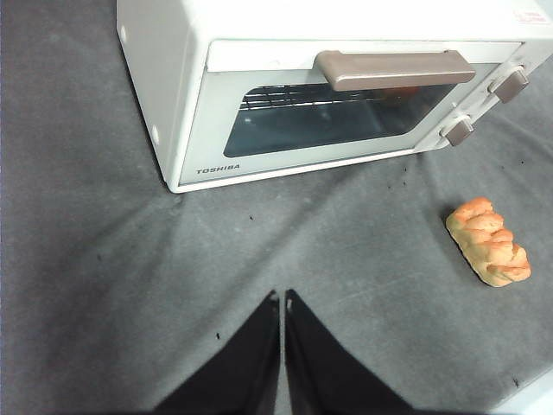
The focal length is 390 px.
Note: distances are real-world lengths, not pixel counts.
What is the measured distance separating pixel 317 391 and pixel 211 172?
301 mm

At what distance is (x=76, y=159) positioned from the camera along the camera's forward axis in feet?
1.222

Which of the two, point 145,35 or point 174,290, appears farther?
point 174,290

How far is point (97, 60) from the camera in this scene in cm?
43.8

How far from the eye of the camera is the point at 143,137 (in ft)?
1.342

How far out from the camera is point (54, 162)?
0.363 metres

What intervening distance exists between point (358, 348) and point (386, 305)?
0.195 ft

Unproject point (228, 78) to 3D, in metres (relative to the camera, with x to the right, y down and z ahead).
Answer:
(-0.035, -0.083, 0.251)

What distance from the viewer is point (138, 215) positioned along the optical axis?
36.6 centimetres

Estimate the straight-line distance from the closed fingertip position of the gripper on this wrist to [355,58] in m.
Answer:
0.191

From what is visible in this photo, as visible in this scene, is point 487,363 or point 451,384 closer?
point 451,384

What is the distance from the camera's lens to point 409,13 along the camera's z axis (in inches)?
11.44

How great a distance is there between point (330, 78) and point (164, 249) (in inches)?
8.34

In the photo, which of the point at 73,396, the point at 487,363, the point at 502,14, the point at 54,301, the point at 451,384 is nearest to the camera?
the point at 73,396

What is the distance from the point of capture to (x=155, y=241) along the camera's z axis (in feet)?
1.178

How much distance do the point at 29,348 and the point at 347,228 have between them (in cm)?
31.0

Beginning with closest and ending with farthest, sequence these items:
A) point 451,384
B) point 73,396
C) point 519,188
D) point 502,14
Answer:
point 73,396, point 502,14, point 451,384, point 519,188

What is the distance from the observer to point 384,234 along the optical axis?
0.455 meters

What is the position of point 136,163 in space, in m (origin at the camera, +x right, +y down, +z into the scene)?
(-0.146, -0.044, 0.391)

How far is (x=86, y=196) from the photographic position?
35.8 centimetres

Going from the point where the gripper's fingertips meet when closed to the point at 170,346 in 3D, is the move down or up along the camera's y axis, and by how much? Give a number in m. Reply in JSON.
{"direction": "down", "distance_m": 0.086}

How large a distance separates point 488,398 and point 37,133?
20.16 inches

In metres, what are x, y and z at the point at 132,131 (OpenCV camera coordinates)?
(-0.156, -0.079, 0.408)

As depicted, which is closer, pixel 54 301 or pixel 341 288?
pixel 54 301

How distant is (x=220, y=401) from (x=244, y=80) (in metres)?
0.224

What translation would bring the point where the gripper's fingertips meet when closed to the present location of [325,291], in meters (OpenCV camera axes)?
(0.042, 0.057, 0.260)

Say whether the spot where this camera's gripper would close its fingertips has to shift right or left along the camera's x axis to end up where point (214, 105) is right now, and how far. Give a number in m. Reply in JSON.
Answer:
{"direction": "left", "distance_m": 0.047}
